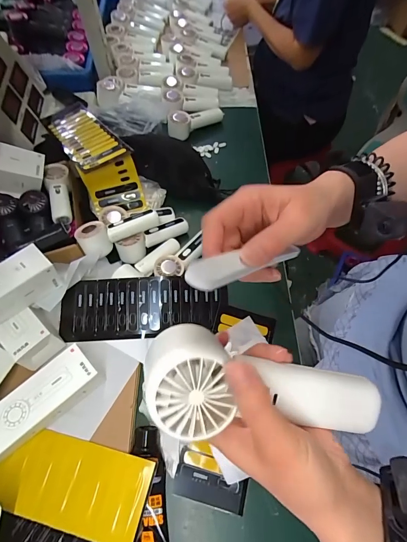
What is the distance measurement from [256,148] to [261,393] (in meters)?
0.797

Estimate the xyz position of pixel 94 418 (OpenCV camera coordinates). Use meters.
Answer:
(-0.174, 0.235, 0.514)

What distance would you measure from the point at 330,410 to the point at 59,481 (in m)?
0.445

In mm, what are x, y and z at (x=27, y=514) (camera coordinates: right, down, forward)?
(-245, 339, 451)

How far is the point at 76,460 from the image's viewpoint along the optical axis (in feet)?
1.584

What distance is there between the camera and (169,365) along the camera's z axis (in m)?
0.178

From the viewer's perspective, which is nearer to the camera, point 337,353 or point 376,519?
point 376,519

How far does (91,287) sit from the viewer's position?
59.6 cm

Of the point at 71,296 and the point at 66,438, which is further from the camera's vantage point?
the point at 71,296

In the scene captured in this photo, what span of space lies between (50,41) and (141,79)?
11.60 inches

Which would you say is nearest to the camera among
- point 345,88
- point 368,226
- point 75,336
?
point 368,226

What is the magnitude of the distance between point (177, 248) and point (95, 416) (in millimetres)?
337

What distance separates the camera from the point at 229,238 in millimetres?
240

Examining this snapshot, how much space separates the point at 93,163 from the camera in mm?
641

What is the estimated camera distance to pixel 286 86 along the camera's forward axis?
1.018 metres

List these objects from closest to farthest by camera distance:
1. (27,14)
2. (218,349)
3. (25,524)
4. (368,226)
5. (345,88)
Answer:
(218,349), (368,226), (25,524), (27,14), (345,88)

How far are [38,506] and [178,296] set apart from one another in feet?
1.212

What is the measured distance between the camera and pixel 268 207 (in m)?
0.233

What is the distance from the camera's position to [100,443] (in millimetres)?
494

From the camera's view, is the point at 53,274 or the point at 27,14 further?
the point at 27,14

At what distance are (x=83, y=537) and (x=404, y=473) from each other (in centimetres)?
44.2

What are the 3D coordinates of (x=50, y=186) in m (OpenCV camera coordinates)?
(-0.319, -0.177, 0.675)

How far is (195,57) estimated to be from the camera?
942 mm
